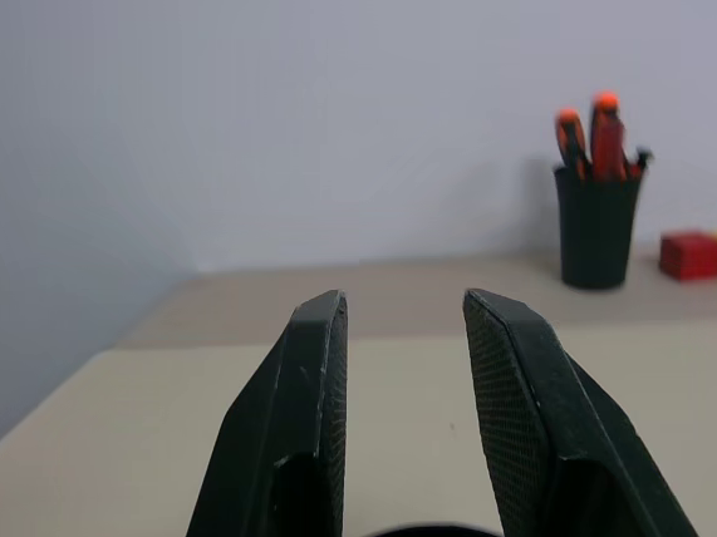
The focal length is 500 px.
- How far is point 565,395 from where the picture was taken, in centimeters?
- 6.5 cm
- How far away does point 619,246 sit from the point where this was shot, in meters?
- 0.492 m
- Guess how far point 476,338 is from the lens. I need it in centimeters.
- 9.3 cm
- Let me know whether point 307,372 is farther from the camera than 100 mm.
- No
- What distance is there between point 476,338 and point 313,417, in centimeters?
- 4.1 cm
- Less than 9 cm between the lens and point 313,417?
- Yes
